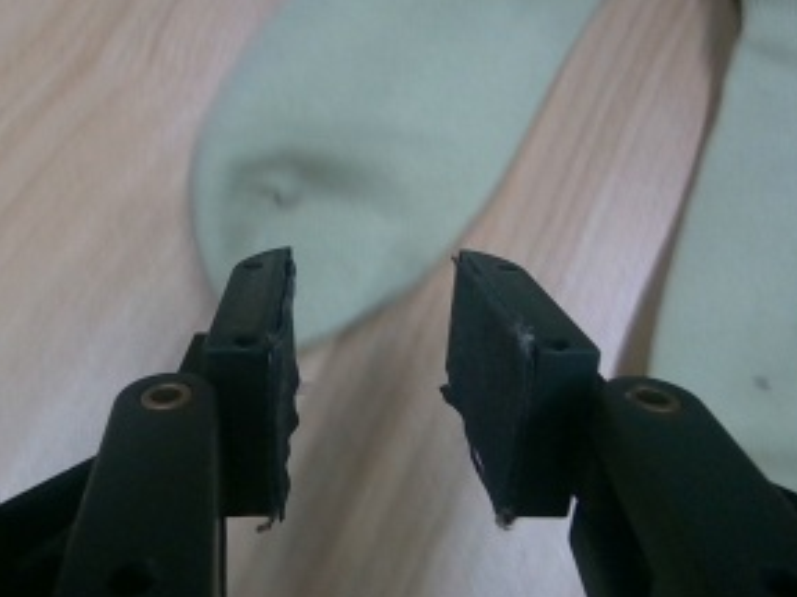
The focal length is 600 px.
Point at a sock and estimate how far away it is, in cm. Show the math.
Position in the image: (388, 81)
Endpoints: (269, 28), (504, 169)
Size in pixels = √((504 - 269)² + (169 - 28)²) = 274 px
Physical size ≈ 7.6 cm
Distance from the camera = focal length × physical size / size in pixels = 600 × 7.6 / 274 = 16.6 cm
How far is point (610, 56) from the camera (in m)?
0.160
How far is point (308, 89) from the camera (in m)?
0.163
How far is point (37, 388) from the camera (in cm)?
14.2
